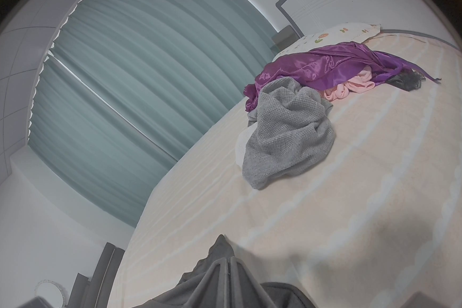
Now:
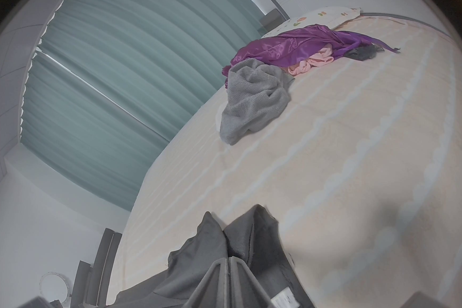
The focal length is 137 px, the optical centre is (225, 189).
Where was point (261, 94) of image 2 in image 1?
[308, 129]
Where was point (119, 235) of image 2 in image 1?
[121, 251]
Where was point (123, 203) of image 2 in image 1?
[127, 218]
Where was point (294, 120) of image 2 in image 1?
[350, 170]
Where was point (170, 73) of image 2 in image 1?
[181, 90]
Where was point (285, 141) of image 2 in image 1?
[343, 204]
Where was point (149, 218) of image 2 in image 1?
[151, 255]
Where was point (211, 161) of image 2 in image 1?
[230, 207]
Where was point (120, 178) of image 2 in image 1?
[125, 193]
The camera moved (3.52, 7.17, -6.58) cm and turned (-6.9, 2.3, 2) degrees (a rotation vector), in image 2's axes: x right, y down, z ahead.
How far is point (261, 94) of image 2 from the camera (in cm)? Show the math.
In image 1: (308, 129)
Lens distortion: too large to triangulate
Depth ≈ 21.5 cm
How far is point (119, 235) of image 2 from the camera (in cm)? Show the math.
In image 1: (121, 251)
Lens distortion: too large to triangulate
Depth ≈ 187.1 cm
